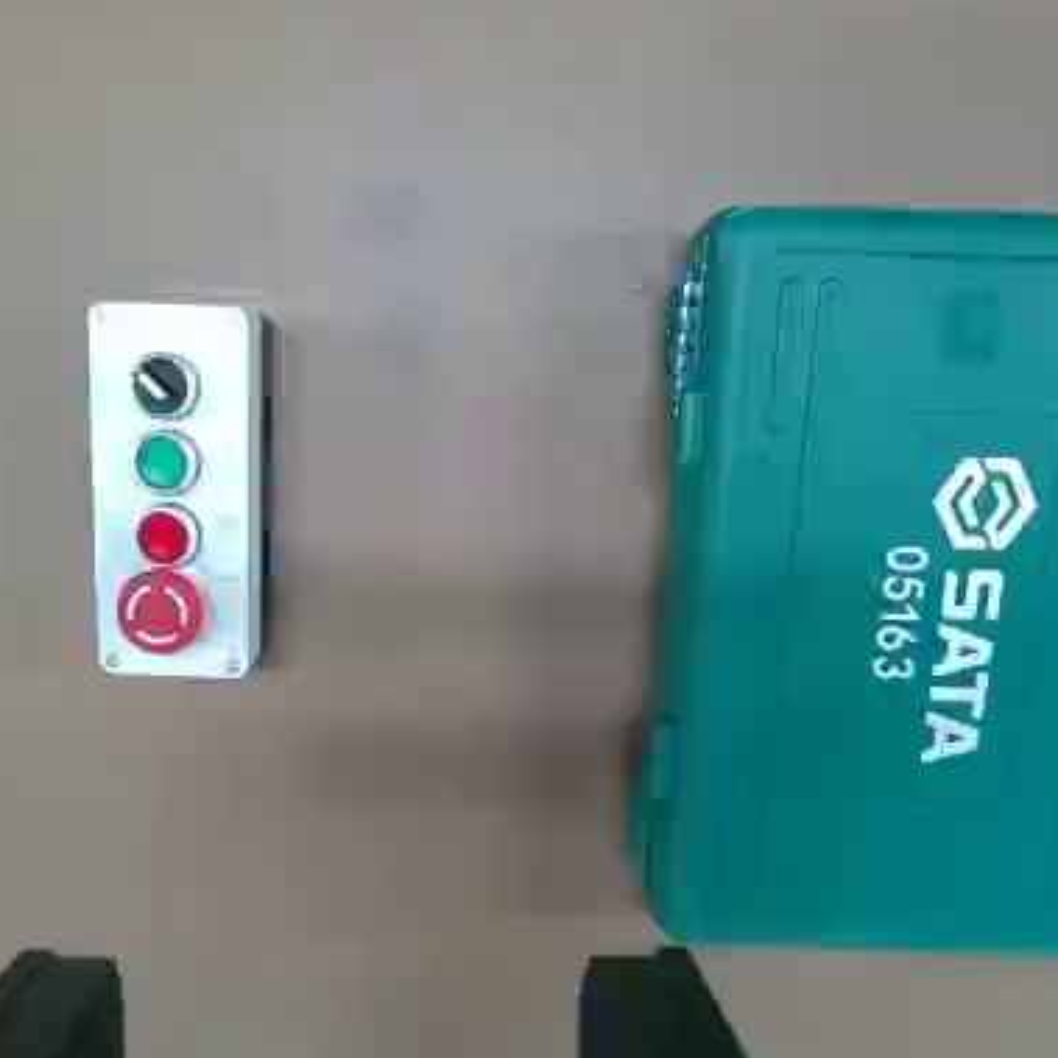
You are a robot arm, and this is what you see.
grip width for the red button located at (160, 607): 4.0 centimeters
